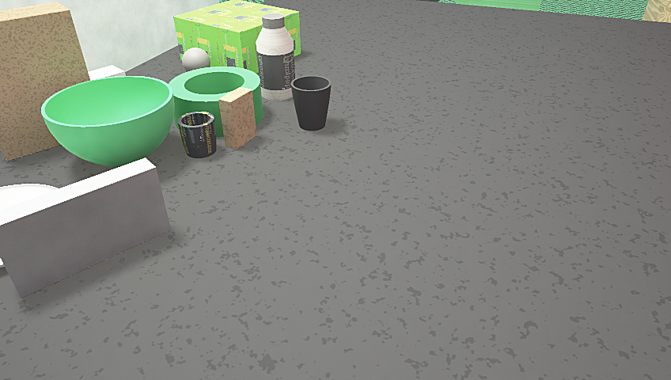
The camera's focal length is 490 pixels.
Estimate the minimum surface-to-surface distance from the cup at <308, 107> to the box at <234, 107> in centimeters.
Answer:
4.9
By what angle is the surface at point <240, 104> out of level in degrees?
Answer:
90
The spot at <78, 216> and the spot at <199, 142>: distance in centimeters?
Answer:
18.5
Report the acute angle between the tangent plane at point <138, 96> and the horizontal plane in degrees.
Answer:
75
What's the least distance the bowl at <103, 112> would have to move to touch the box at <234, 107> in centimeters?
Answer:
4.9
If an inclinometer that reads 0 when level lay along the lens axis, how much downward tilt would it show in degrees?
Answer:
34
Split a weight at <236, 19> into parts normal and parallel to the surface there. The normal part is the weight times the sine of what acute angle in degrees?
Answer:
90
